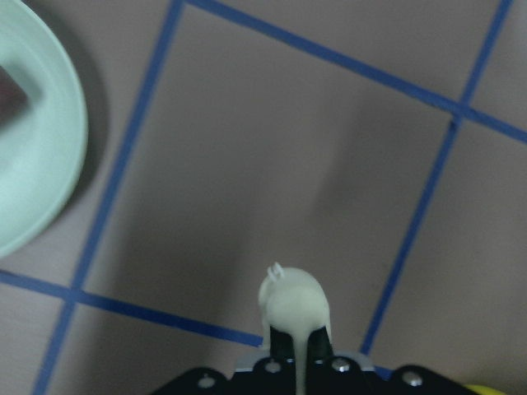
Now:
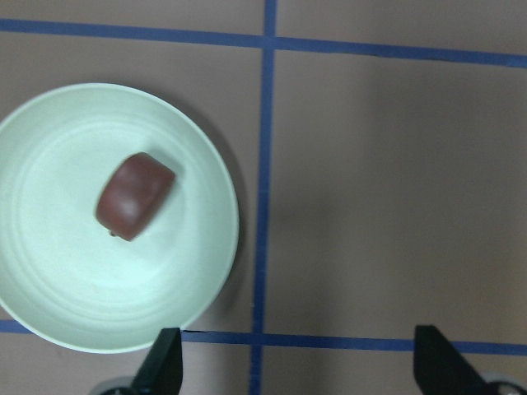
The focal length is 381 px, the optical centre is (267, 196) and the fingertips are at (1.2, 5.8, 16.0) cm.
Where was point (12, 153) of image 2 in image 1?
out of view
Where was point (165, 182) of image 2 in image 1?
[10, 101]
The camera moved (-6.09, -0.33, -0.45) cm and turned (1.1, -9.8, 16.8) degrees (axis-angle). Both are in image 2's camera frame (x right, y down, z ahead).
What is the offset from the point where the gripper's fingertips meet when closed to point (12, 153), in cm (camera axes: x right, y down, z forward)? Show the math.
Same point in image 1: out of view, so can't triangulate
Depth ≈ 29.0 cm
Right of the camera = (x − centre x) × depth / focal length = (12 − 267) × 29.0 / 381 = -19.4 cm
Down from the camera = (y − centre y) × depth / focal length = (153 − 196) × 29.0 / 381 = -3.3 cm
From the fingertips = (right, down, depth) − fingertips = (-19.4, -3.3, 29.0) − (1.2, 5.8, 16.0) = (-20.6, -9.1, 13.0) cm
Would the fingertips close on that exact spot? no
